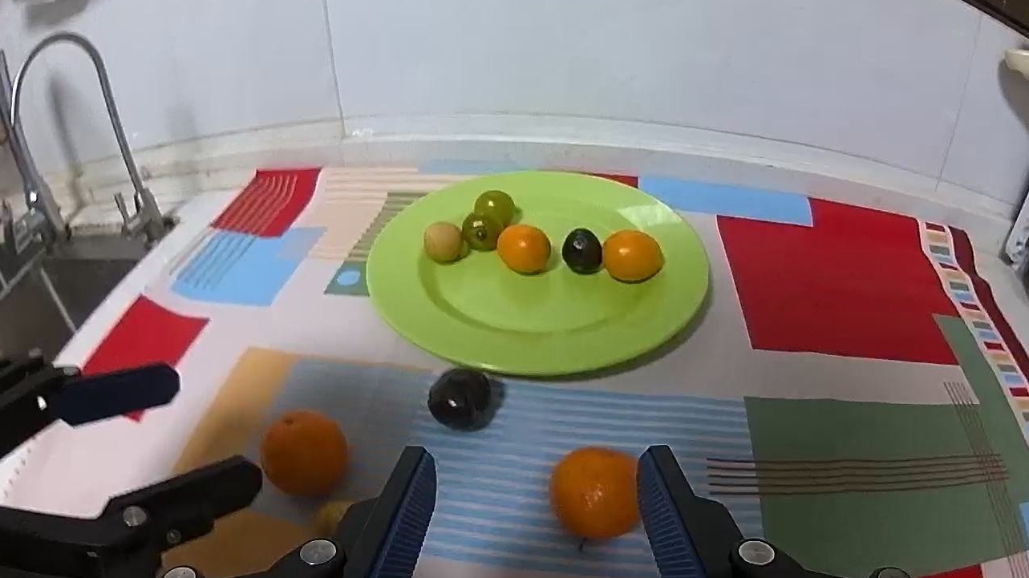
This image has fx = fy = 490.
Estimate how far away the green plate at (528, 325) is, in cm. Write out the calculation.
Real size ~ 21.5 cm
Edge pixels: (366, 268), (709, 281)
Size in pixels = sqrt((709 - 366)**2 + (281 - 268)**2) = 343 px
Depth = focal length * real size / size in pixels = 490 * 21.5 / 343 = 30.7 cm
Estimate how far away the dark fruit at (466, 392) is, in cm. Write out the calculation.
Real size ~ 3.0 cm
Edge pixels: (449, 428), (477, 372)
Size in pixels = sqrt((477 - 449)**2 + (428 - 372)**2) = 63 px
Depth = focal length * real size / size in pixels = 490 * 3.0 / 63 = 23.3 cm
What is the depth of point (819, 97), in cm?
34.1
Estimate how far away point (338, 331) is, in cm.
28.7
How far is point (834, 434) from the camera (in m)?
0.225
